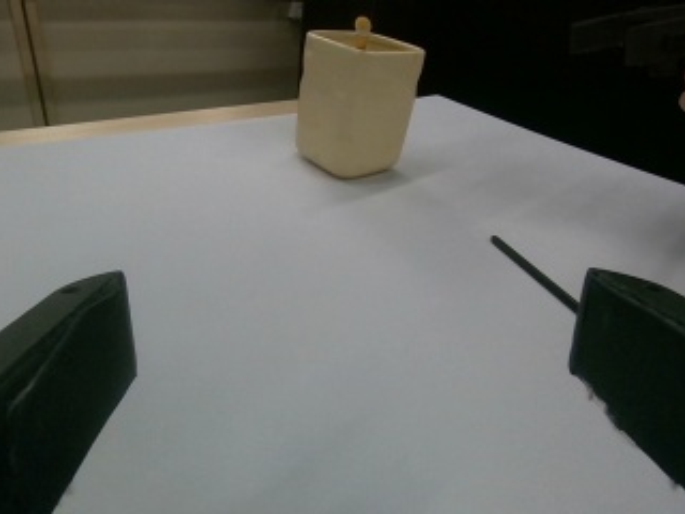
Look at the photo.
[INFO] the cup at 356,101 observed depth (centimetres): 37.4
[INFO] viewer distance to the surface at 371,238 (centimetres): 34.2
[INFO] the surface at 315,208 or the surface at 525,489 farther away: surface at 315,208
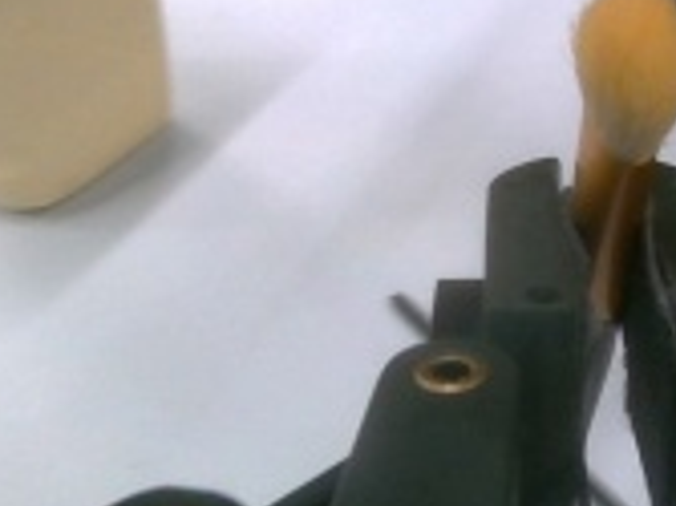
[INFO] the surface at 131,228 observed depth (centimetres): 34.8
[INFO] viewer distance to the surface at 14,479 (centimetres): 28.4
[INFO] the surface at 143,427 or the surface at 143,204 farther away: surface at 143,204
